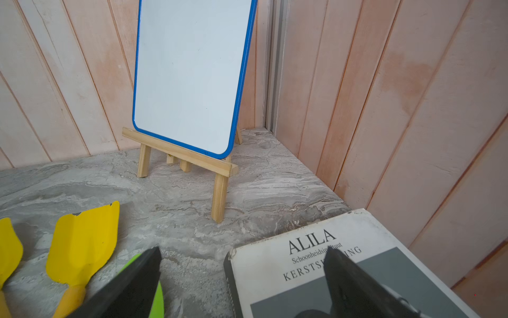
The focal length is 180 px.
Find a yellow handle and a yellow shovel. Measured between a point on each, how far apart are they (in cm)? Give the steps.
Yellow handle: at (73, 297), depth ≈ 17.3 cm
Yellow shovel: at (83, 243), depth ≈ 22.4 cm
Offset across the image ≈ 4.4 cm
Depth offset = 22.4 − 17.3 = 5.1 cm
Straight-line distance = √(offset across the image² + depth offset²) = √(4.4² + 5.1²) = 6.7 cm
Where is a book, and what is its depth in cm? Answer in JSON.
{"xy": [274, 272], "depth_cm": 16.6}
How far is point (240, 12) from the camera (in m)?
0.206
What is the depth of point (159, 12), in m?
0.268
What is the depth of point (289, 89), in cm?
44.2
